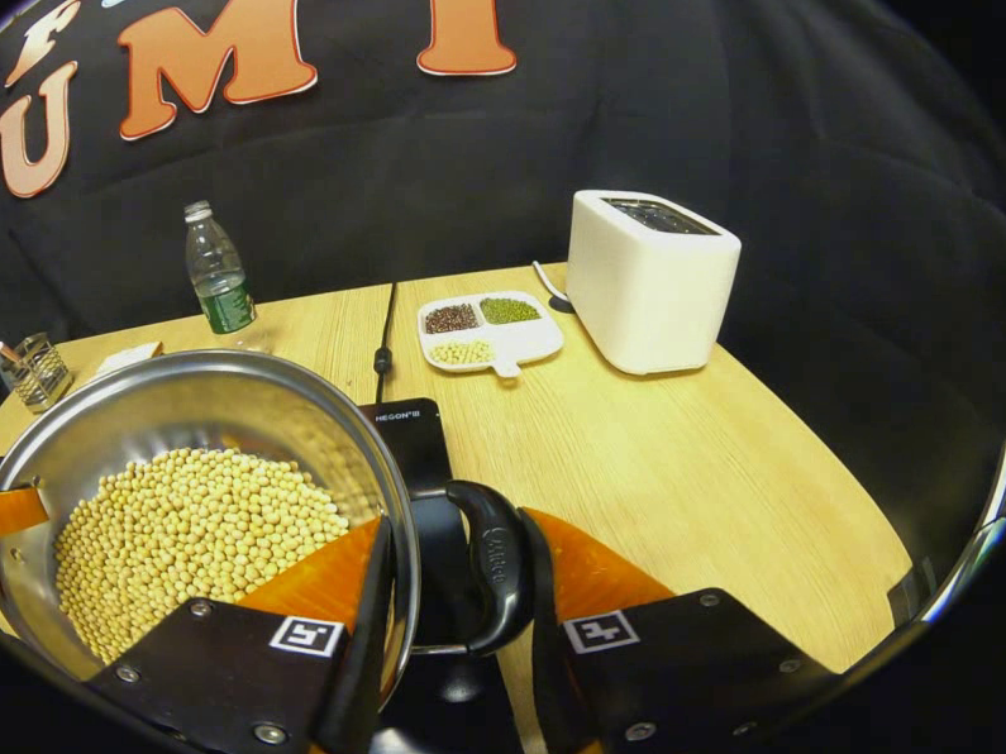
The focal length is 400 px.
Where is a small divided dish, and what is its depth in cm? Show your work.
Location: (527, 339)
Edge pixels: (419, 334), (562, 334)
Size in pixels = 562 - 419 = 143 px
Physical size ≈ 16.2 cm
Distance = focal length × physical size / size in pixels = 400 × 16.2 / 143 = 45.3 cm
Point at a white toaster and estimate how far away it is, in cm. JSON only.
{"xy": [651, 272], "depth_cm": 29.5}
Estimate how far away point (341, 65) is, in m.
0.464
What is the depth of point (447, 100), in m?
0.523
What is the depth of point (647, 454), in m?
0.287
